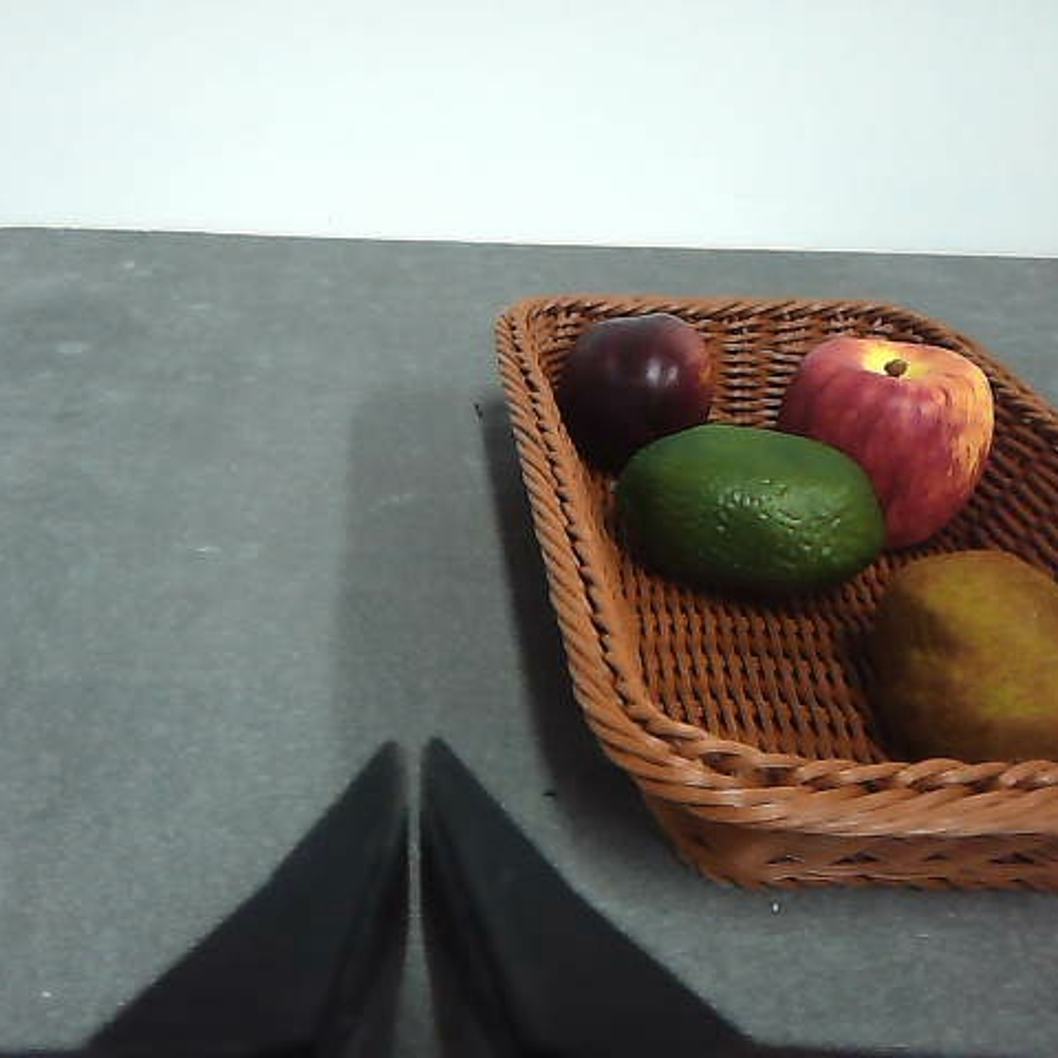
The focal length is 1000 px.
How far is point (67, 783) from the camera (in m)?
0.270
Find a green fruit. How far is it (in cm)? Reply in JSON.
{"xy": [750, 508], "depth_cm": 31.0}
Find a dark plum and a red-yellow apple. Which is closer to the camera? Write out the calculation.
Dark plum: at (635, 382), depth: about 37.8 cm
Red-yellow apple: at (884, 430), depth: about 33.4 cm
Compare the depths: 33.4 < 37.8
Answer: red-yellow apple
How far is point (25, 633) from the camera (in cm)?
32.2
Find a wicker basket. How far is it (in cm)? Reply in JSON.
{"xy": [730, 772], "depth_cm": 20.5}
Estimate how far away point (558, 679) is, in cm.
31.5
